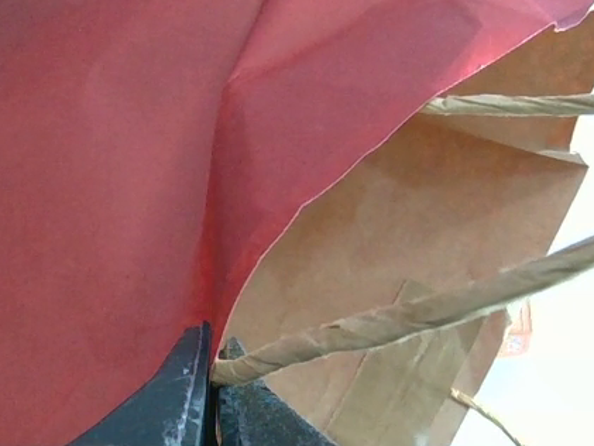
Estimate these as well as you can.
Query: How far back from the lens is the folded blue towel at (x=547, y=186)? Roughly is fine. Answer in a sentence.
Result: This photo doesn't show any folded blue towel.
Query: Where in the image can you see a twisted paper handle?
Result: (x=536, y=275)
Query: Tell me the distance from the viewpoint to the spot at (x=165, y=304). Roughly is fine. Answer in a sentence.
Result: In this image, the depth of the spot at (x=165, y=304) is roughly 6 inches.
